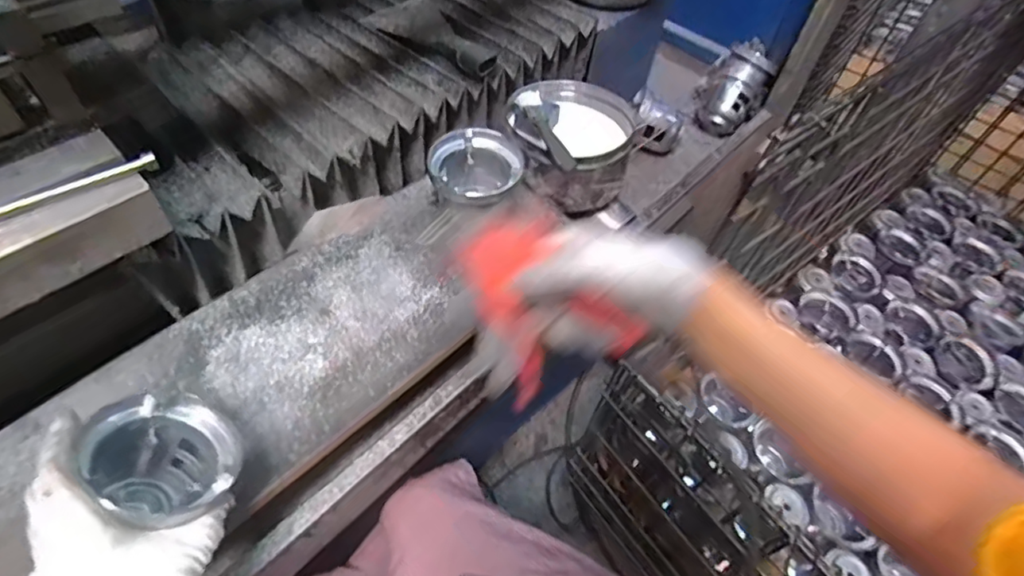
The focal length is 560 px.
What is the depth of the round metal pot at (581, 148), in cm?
66.4
